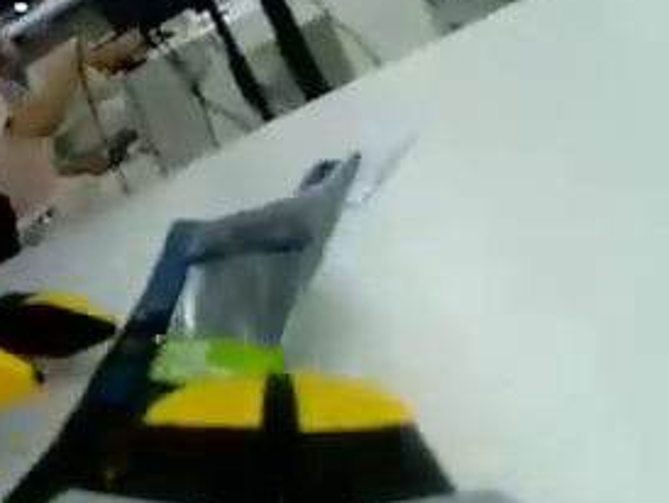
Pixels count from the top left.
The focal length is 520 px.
> i need the depth for the surface at <401, 313>
Answer in meters. Answer in JSON.
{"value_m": 0.171}
> Relative to the camera, is the surface at <601, 228> nearer than the surface at <618, 286>? Answer in JSON.
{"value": false}
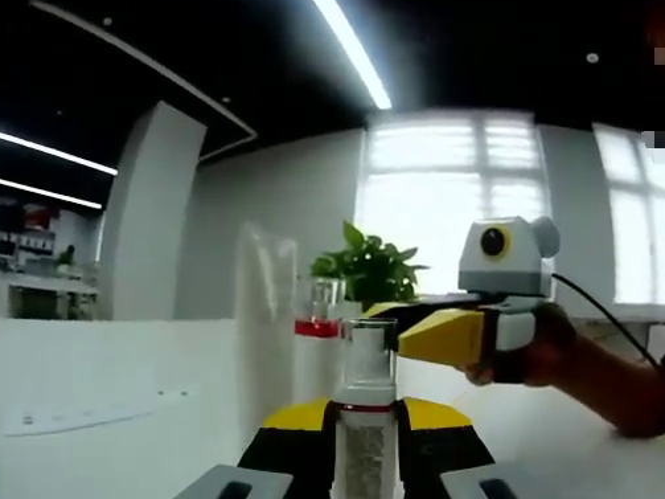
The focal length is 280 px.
> i need the depth for the surface at <426, 54>
Answer in meters. Answer in JSON.
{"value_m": 1.916}
> Relative to the camera, is the surface at <446, 217> nearer than the surface at <522, 261>? Answer in JSON.
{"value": false}
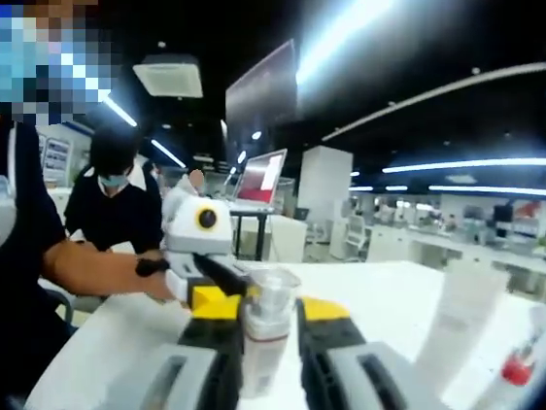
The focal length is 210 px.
> i need the depth for the surface at <389, 62>
Answer in meters. Answer in JSON.
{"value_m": 1.656}
> Relative to the camera, is the surface at <398, 93> nearer than the surface at <172, 327>? Answer in JSON.
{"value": false}
